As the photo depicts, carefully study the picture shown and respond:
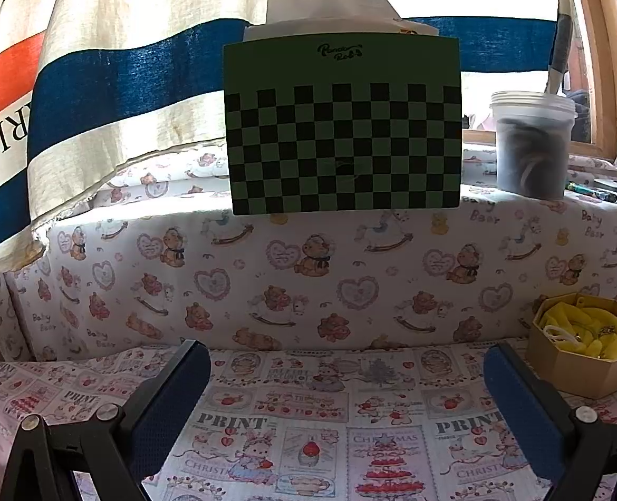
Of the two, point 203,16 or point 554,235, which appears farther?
point 554,235

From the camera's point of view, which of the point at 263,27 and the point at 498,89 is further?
the point at 498,89

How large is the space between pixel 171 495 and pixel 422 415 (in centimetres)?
18.4

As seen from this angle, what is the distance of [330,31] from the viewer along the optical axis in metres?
0.197

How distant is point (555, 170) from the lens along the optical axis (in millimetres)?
238

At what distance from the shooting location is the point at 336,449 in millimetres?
185

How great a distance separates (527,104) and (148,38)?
347 millimetres

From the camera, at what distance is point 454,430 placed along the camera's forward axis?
18.5 cm

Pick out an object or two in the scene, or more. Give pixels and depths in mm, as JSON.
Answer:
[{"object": "green checkered tissue box", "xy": [343, 124], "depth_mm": 211}, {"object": "striped curtain", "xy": [240, 29], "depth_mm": 220}]

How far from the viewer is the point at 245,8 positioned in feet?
0.735

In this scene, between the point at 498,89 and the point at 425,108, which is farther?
the point at 498,89

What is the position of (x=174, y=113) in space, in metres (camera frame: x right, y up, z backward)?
(-0.119, 0.118, -0.247)

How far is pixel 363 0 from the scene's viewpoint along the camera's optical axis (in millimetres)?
224

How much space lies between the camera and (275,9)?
0.227m

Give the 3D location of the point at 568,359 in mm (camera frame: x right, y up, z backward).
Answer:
(201, -87, -183)

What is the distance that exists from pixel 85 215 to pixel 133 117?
0.154m

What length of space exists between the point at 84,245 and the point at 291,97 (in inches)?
10.50

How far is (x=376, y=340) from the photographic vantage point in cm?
29.5
